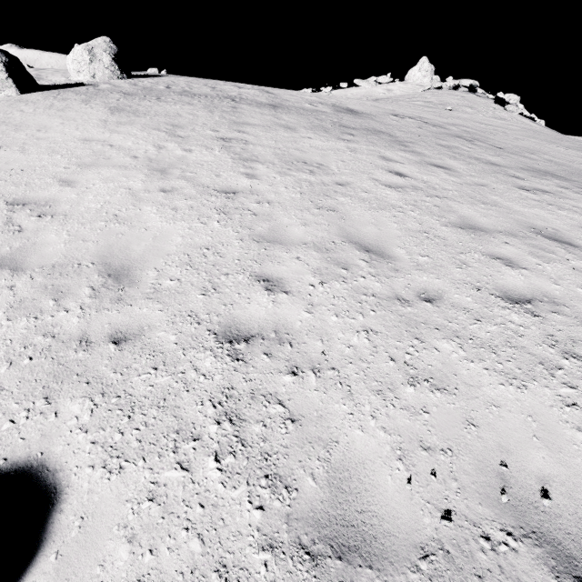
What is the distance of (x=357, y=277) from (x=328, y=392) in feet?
6.69

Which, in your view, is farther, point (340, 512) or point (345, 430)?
point (345, 430)

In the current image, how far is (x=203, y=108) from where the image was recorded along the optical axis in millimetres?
12852

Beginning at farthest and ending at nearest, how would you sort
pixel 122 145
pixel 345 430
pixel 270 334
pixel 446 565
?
pixel 122 145, pixel 270 334, pixel 345 430, pixel 446 565

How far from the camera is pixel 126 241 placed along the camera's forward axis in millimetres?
5035

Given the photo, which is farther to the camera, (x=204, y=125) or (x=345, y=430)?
(x=204, y=125)

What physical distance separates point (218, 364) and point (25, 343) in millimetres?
2338

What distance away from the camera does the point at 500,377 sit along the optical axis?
10.9 ft

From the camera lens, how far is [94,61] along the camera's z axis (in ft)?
56.4

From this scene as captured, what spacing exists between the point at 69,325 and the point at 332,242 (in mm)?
4103

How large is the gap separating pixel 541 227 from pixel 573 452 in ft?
17.7

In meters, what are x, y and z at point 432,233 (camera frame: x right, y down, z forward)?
(2.78, -1.13, 5.71)

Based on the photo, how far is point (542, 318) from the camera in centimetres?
407

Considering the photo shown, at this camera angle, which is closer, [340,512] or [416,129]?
[340,512]

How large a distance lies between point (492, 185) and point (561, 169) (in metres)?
5.07

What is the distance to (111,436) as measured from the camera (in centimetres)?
271

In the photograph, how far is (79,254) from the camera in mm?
4734

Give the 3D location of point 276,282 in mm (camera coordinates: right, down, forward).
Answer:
(-212, -130, 4371)

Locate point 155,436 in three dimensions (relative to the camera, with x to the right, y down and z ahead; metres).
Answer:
(-1.27, 1.36, 2.72)

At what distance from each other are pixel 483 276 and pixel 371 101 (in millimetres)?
21493

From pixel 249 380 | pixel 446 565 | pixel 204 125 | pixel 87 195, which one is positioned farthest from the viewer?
pixel 204 125

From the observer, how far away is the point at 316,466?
2580 millimetres

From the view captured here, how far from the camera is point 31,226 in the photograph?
17.3 feet
